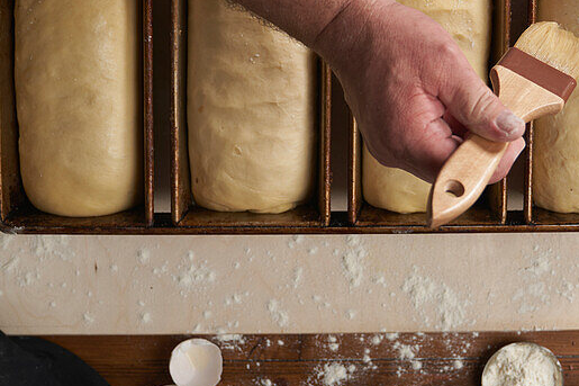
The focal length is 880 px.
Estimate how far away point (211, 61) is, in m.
0.697
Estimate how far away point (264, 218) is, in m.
0.705
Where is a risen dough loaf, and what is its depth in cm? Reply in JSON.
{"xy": [78, 74], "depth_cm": 68.8}
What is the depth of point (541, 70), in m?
0.579
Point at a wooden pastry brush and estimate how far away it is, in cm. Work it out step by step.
Location: (523, 96)
Opposite edges: (432, 226), (568, 34)
Apparent size = √((568 − 432)² + (226 − 34)²) = 235 px
True size ≈ 15.3 cm
Distance from the camera = focal length × true size ÷ apparent size = 880 × 15.3 ÷ 235 = 57.3 cm
